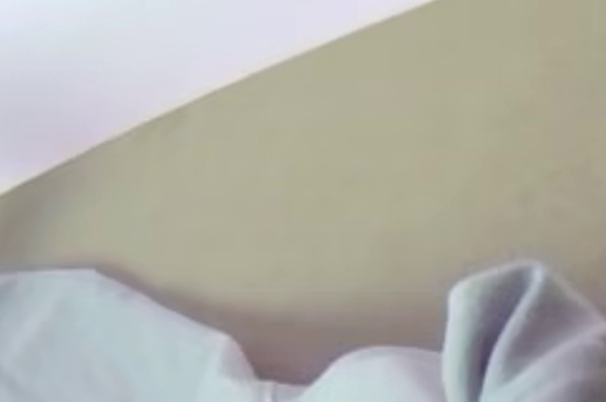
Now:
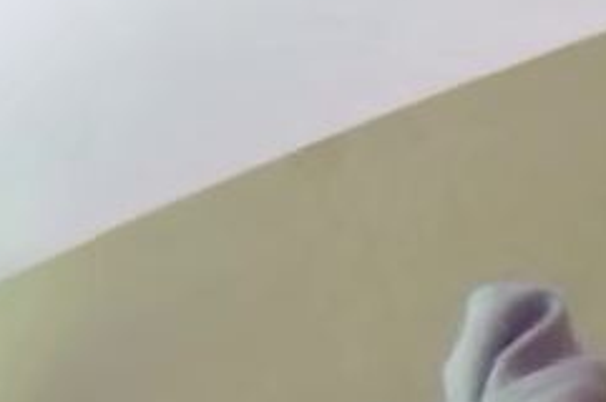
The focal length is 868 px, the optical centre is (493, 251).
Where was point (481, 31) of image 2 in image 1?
[324, 1]
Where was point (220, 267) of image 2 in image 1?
[96, 230]
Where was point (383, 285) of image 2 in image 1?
[245, 241]
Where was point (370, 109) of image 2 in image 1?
[225, 74]
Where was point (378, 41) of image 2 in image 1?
[230, 13]
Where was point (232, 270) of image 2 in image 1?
[108, 232]
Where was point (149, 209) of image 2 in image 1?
[25, 176]
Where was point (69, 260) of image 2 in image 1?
out of view
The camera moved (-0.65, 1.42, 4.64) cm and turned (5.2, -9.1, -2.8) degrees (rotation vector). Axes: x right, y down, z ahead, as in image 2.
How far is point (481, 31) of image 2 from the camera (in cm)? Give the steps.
Same point in image 1: (324, 1)
Lens distortion: too large to triangulate
Depth ≈ 43.4 cm
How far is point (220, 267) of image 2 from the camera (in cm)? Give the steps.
Same point in image 1: (96, 230)
Lens distortion: too large to triangulate
Depth ≈ 46.3 cm
